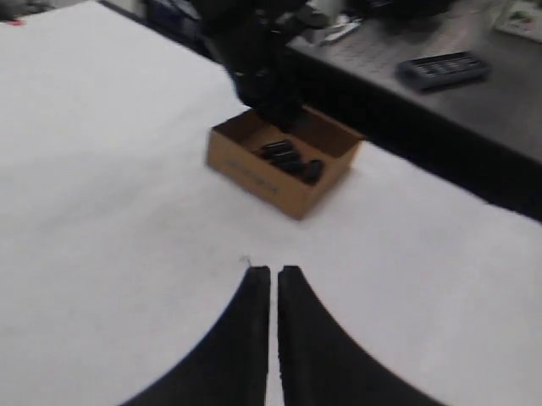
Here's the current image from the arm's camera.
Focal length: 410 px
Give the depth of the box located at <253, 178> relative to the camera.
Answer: 49.6 centimeters.
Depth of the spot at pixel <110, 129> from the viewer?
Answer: 55.6 centimeters.
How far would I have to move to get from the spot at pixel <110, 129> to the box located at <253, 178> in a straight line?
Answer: 21.4 centimeters.
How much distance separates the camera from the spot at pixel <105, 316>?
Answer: 36.8 centimeters.
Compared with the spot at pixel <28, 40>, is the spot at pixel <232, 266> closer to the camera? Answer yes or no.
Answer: Yes.
